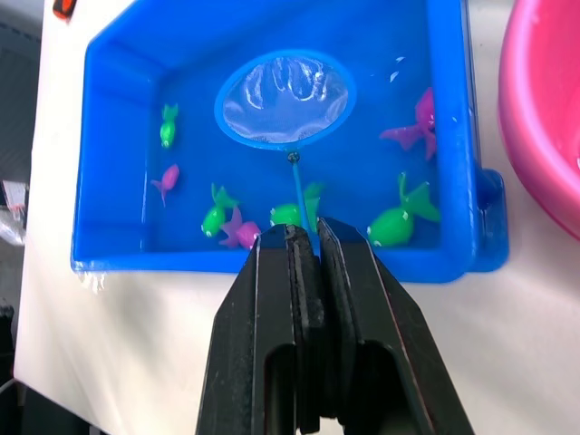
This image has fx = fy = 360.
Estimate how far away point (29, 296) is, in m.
0.527
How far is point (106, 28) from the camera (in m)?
0.275
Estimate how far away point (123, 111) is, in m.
0.305
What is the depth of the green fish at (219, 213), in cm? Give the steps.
Real size: about 3.2 cm
Edges: (215, 235), (225, 191)
Apparent size = sqrt((225 - 215)^2 + (235 - 191)^2) = 45 px
Distance from the camera = focal length * real size / apparent size = 360 * 3.2 / 45 = 25.6 cm
